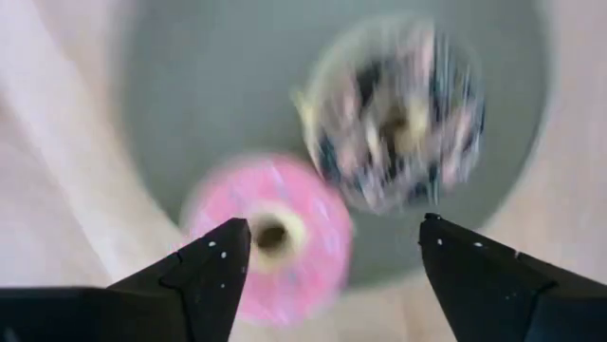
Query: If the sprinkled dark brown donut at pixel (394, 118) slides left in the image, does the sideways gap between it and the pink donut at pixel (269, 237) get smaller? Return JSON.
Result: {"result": "yes"}
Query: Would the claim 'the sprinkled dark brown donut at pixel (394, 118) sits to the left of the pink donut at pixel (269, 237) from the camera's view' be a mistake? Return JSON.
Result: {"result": "yes"}
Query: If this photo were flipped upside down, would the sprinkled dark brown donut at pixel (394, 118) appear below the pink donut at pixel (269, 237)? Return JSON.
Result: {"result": "yes"}
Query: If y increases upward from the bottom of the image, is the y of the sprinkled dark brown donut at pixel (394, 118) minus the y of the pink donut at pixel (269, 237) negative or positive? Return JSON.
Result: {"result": "positive"}
